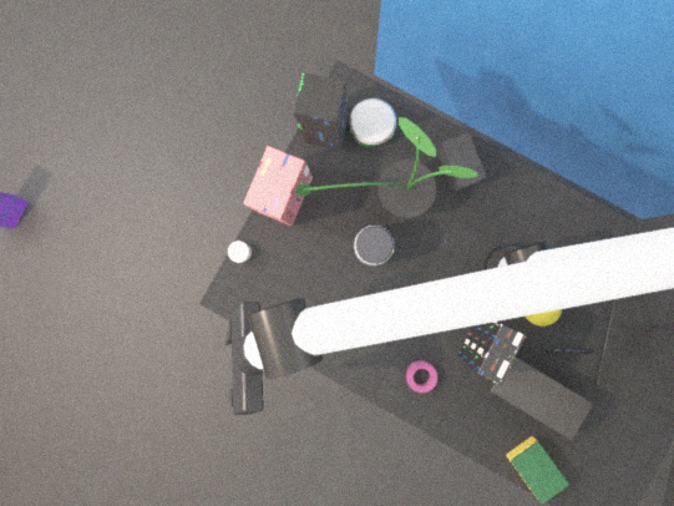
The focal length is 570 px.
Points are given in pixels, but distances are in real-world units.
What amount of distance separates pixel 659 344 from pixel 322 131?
0.667 metres

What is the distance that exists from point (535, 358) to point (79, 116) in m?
1.471

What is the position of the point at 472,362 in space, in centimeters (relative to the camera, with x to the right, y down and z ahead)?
(22.2, 17.8, 93.7)

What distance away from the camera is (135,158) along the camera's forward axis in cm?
172.7

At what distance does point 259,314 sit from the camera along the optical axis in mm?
624

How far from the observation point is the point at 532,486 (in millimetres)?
1009

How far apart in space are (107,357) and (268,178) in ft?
3.563

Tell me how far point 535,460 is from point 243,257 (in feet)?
2.068

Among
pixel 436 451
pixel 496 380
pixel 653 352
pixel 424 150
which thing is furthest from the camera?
pixel 436 451

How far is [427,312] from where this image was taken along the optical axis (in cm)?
58.0

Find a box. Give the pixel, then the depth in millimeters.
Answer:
[542,398], 980 millimeters

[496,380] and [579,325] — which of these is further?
[579,325]

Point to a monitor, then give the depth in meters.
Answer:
(663,388), 1.030 meters

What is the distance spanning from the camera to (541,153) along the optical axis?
63.03 inches

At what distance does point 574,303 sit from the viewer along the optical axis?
55.1cm

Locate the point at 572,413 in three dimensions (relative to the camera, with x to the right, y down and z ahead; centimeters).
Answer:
(40.1, 27.3, 97.8)

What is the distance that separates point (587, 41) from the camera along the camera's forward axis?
0.974 meters

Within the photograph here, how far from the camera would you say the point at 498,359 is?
2.882 ft

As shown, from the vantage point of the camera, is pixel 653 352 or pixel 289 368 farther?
pixel 653 352
